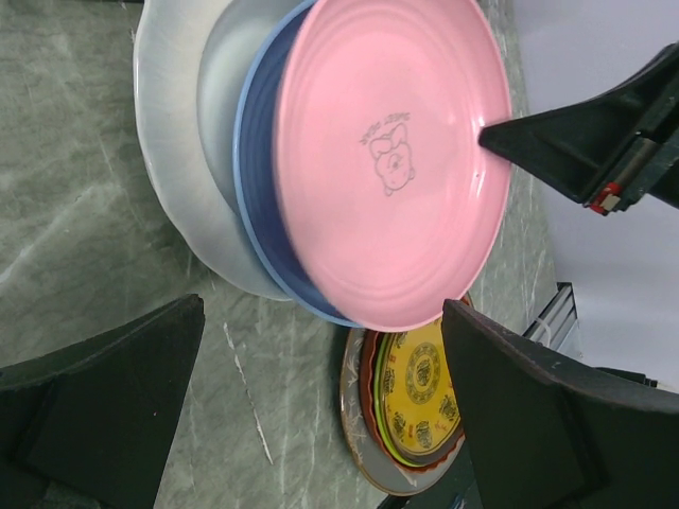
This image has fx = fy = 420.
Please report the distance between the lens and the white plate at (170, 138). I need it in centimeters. Around 17.9 centimeters.
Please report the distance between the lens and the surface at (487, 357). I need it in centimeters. Around 10.3 centimeters.
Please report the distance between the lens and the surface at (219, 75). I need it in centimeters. Around 20.6 centimeters.
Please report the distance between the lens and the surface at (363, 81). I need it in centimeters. Around 23.7 centimeters.
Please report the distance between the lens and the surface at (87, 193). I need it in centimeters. Around 21.2 centimeters.
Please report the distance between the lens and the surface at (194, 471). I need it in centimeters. Around 24.6 centimeters.
